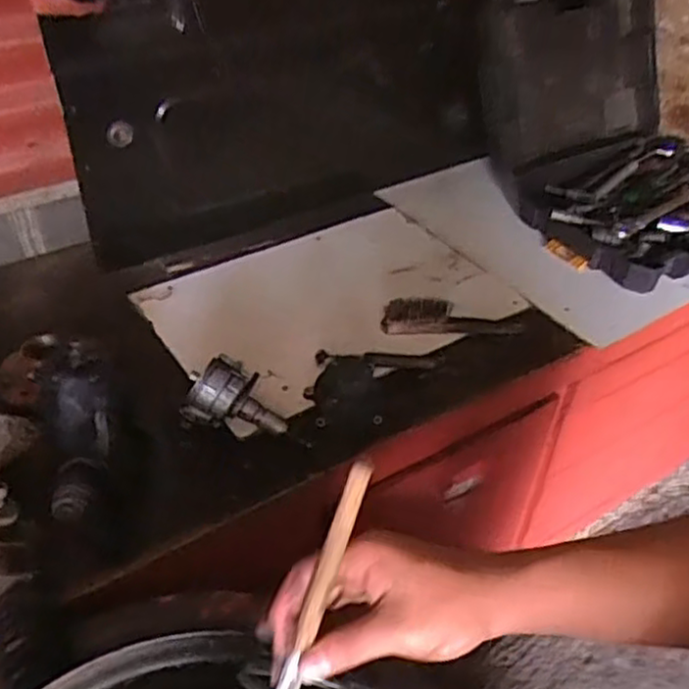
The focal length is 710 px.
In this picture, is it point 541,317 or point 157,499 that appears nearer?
point 157,499

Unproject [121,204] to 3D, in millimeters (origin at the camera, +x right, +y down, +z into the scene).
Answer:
(-349, -219, 1126)

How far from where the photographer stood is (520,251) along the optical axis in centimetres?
124.4

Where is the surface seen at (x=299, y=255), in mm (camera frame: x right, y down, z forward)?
(-75, -149, 1190)

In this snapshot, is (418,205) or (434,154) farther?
(434,154)

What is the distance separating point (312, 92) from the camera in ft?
4.375

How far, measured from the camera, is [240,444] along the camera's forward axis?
0.904m

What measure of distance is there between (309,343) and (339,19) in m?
0.551

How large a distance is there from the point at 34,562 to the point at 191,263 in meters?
0.574

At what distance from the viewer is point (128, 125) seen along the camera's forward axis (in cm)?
101.4

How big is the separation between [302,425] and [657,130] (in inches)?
42.52

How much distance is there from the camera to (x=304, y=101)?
133.5cm

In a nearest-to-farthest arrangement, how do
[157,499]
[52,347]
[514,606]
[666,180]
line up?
[514,606] < [157,499] < [52,347] < [666,180]

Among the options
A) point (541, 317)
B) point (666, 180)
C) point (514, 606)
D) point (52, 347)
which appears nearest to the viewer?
point (514, 606)

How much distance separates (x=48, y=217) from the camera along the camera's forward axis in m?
1.132

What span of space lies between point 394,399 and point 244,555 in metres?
0.286

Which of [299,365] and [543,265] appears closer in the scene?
[299,365]

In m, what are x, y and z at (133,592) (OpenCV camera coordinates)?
(-0.223, 0.263, 0.749)

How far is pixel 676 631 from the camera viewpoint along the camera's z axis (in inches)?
14.80

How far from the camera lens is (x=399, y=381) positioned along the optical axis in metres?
0.981

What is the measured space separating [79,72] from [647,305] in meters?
0.912

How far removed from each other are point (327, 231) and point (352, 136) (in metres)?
0.250

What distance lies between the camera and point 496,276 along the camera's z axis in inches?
46.44
